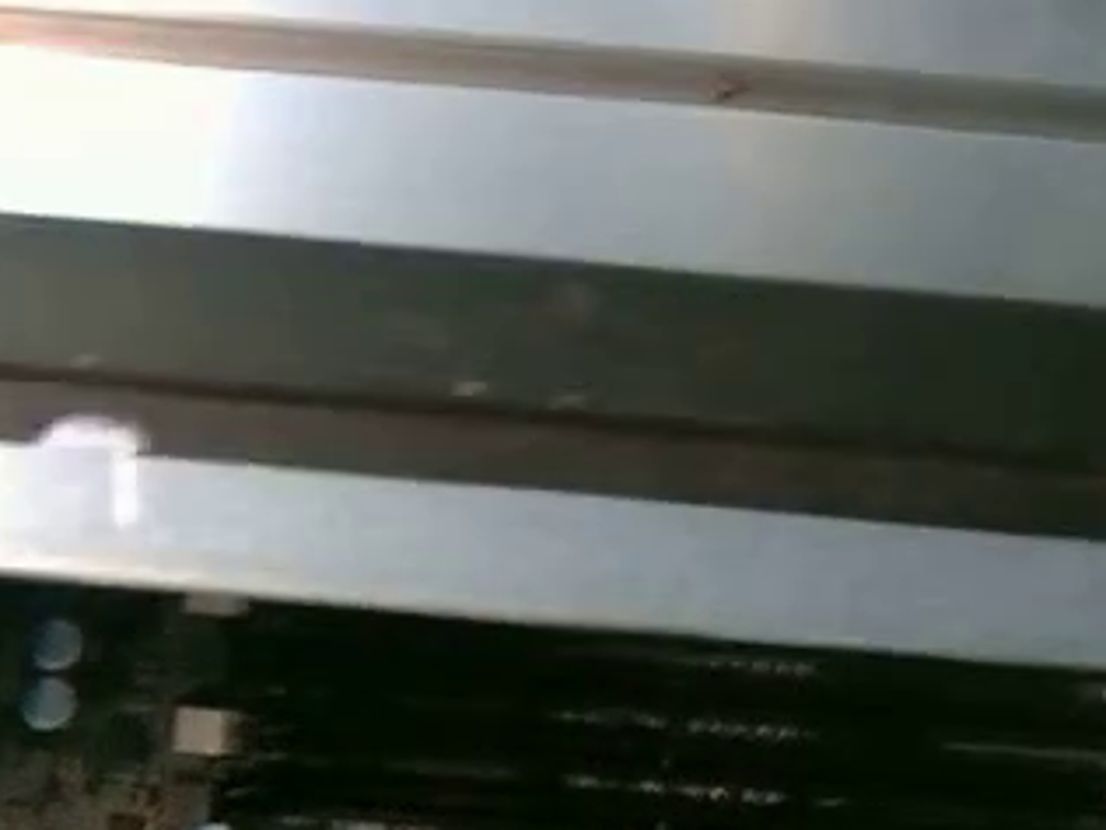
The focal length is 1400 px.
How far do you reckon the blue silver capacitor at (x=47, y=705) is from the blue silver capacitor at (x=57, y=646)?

0.9 cm.

